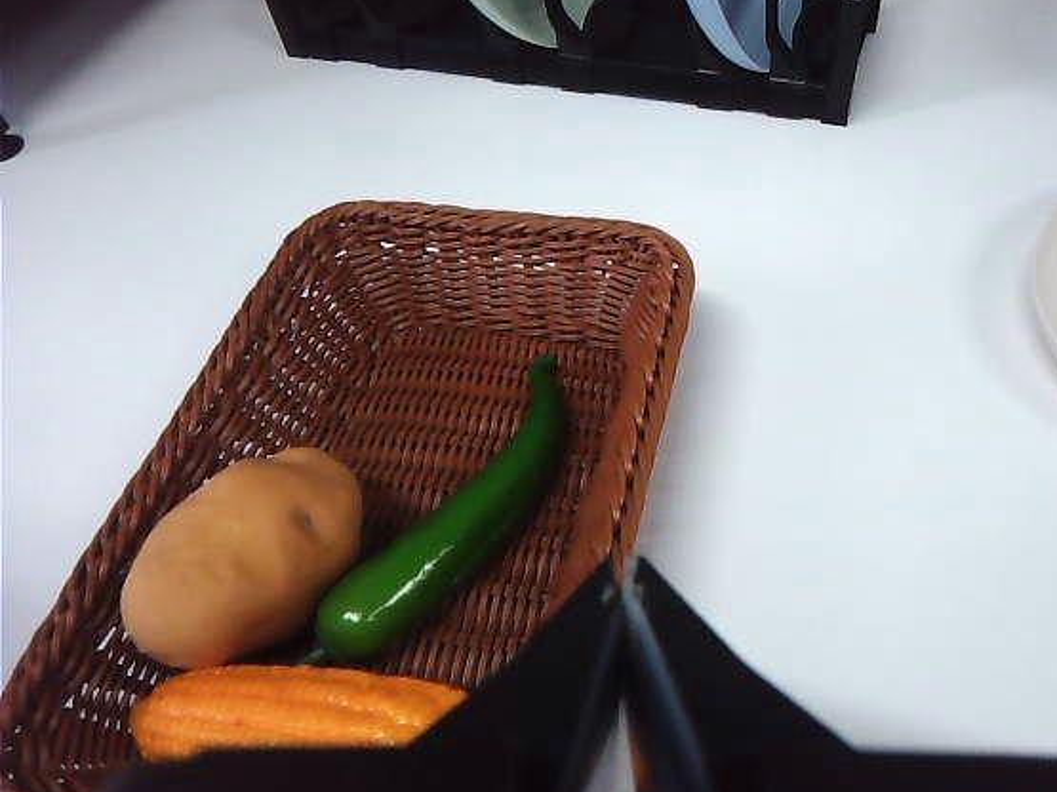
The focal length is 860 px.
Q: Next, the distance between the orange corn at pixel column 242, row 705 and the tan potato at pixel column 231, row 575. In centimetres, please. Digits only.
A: 4.3
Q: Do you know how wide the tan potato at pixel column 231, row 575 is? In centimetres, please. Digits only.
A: 6.0
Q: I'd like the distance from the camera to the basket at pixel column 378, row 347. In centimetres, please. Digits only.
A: 43.6
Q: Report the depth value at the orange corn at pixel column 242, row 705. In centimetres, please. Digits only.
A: 28.5
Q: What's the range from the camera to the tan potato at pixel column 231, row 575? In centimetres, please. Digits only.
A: 29.1
